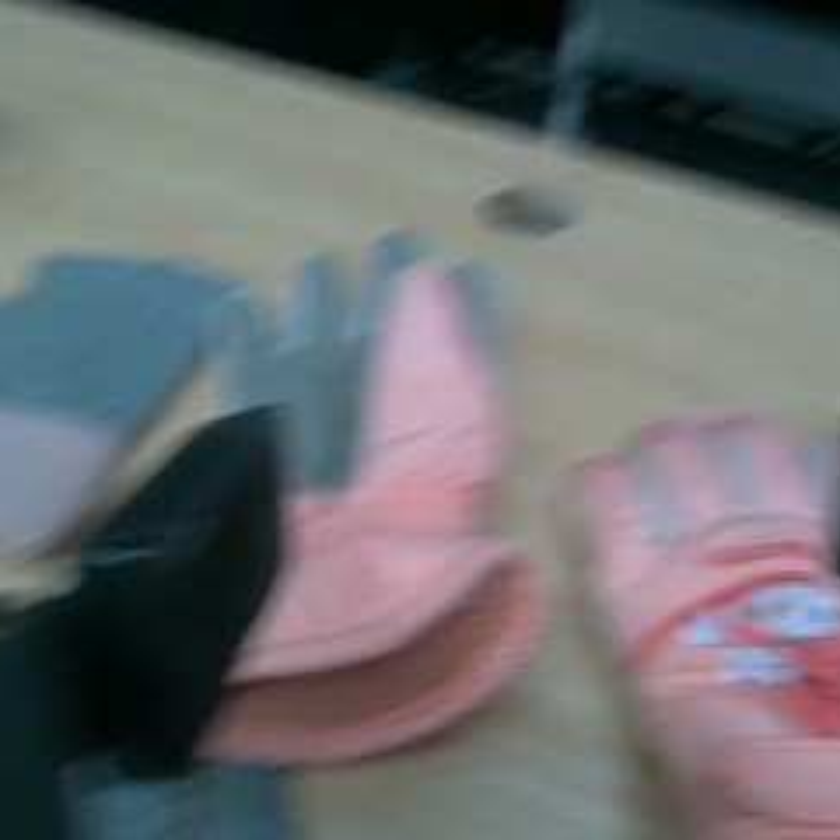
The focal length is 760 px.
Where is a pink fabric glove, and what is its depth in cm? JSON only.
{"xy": [397, 635], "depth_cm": 18.2}
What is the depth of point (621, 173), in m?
0.475
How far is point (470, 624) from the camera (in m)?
0.203
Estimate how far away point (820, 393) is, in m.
0.347
